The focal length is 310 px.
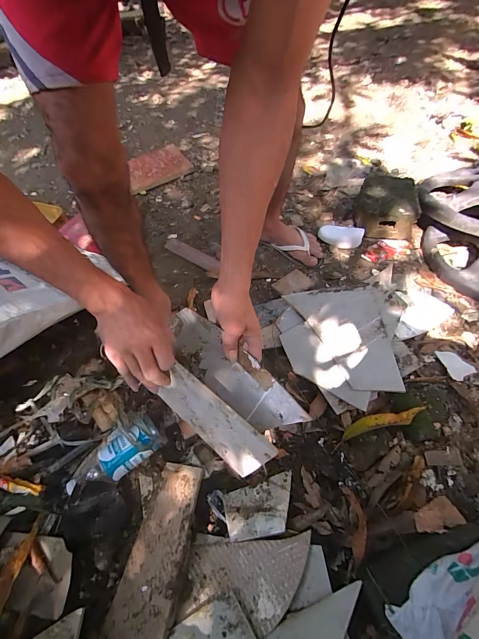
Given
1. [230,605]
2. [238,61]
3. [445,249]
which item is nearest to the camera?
[238,61]

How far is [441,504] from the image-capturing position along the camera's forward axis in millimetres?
583

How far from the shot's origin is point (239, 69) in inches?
13.20

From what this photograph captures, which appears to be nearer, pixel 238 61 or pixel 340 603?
pixel 238 61

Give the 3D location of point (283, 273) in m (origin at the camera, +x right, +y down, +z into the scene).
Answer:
(0.136, -0.143, 0.952)

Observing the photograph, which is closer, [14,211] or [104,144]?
[14,211]

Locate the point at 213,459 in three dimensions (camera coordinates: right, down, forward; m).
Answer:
(-0.055, 0.300, 0.657)

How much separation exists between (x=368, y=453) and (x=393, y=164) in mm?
1149

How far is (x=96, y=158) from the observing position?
1.410 feet

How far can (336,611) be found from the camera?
467 millimetres

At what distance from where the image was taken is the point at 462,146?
1.226 meters

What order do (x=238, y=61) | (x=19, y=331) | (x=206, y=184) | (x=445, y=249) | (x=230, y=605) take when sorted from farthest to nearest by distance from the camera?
(x=206, y=184)
(x=445, y=249)
(x=19, y=331)
(x=230, y=605)
(x=238, y=61)

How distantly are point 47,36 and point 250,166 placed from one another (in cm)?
27.7

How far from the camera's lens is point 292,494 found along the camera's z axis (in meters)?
0.616

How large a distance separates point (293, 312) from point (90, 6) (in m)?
0.661

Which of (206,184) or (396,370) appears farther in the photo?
(206,184)

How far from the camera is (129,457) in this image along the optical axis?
61.2cm

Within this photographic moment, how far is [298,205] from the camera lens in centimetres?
109.9

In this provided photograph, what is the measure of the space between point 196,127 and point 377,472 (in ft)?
5.346

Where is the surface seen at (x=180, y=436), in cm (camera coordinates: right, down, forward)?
(-13.5, 26.8, 70.1)

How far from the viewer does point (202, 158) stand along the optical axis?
1321 millimetres

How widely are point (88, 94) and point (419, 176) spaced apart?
1.225 m

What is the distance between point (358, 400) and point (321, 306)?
252 mm
